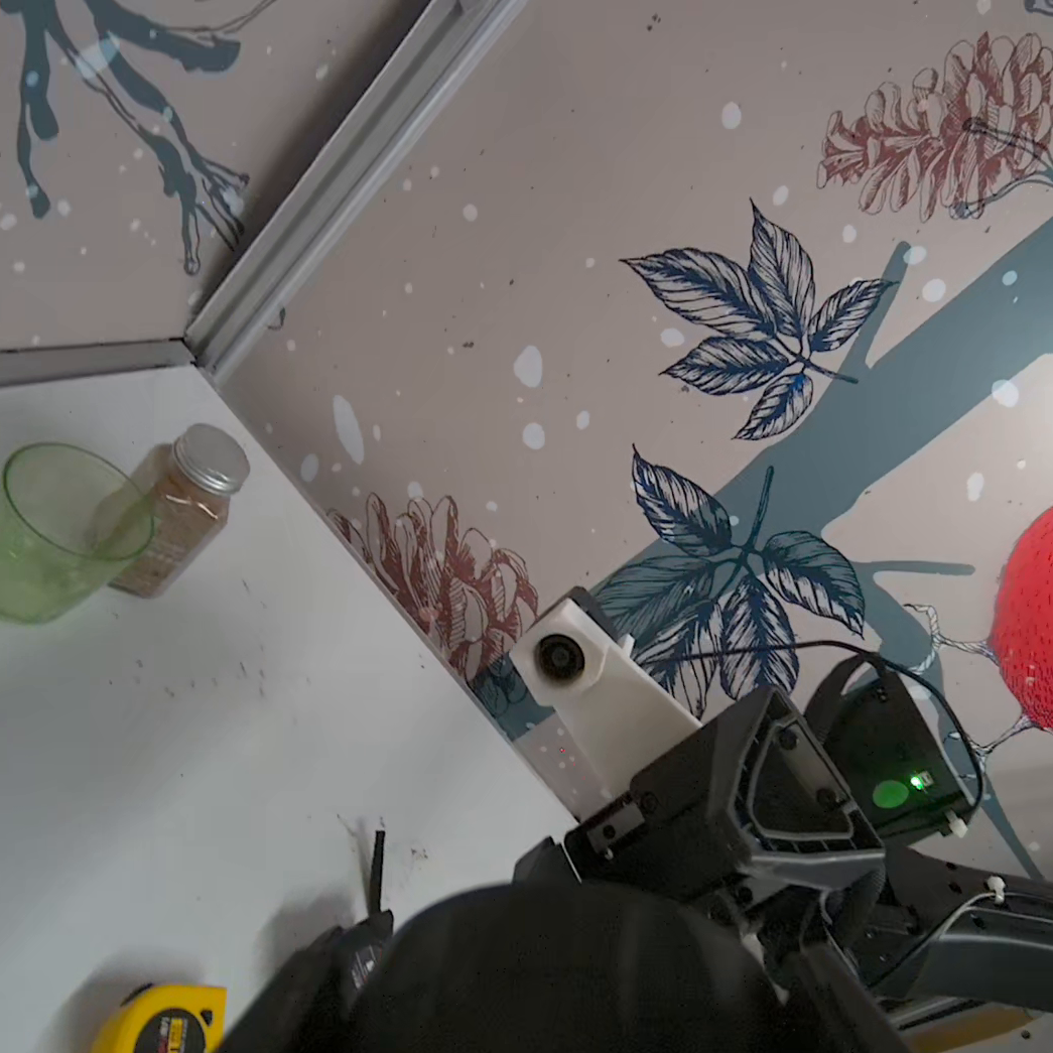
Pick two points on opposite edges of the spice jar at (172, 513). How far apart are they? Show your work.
Physical size ≈ 12.4 cm
Edges: (136, 595), (212, 426)
Size in the image = √((212 - 136)² + (595 - 426)²) = 185 px
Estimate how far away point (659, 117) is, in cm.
56.0
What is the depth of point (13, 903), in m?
0.32
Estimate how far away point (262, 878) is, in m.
0.42
